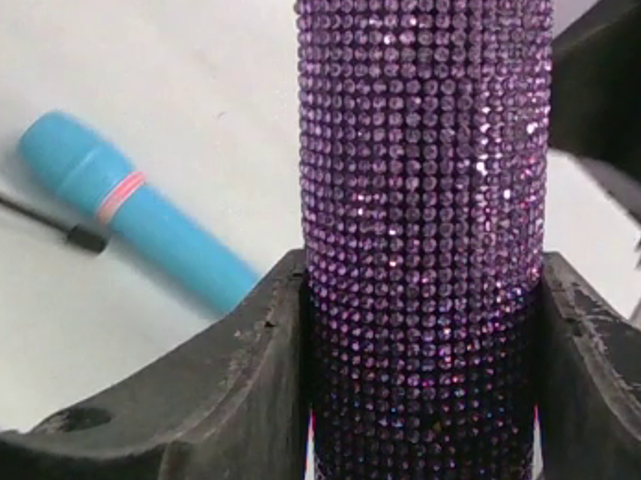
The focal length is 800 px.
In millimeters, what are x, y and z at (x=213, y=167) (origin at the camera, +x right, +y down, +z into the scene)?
(-73, -52, 575)

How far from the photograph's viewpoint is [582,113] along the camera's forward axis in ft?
0.938

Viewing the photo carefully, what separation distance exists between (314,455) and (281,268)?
31mm

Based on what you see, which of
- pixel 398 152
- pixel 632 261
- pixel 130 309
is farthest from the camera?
pixel 632 261

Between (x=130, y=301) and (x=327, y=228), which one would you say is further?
(x=130, y=301)

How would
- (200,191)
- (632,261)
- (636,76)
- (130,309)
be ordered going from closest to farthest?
(636,76), (130,309), (200,191), (632,261)

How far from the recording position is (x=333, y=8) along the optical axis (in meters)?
0.108

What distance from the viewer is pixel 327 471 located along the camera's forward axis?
0.432 ft

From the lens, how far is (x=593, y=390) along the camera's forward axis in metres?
0.088

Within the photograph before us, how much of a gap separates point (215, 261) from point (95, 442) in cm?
43.2

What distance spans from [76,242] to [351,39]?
0.418 m

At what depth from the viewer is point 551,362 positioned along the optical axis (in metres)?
0.115

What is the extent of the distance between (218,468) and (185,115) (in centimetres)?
52.8

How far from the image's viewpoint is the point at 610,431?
8.2 centimetres

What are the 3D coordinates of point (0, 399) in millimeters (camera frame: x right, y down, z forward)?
(-162, 81, 448)

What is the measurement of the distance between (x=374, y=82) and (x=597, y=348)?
4.6cm

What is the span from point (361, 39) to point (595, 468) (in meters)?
0.062

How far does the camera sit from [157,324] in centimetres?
50.1

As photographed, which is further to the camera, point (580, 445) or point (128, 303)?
point (128, 303)

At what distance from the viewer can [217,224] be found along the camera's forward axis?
55.2 centimetres

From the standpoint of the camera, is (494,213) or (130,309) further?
(130,309)

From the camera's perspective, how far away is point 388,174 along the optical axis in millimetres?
110

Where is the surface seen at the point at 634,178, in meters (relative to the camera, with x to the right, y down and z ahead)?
(0.119, -0.023, 0.286)
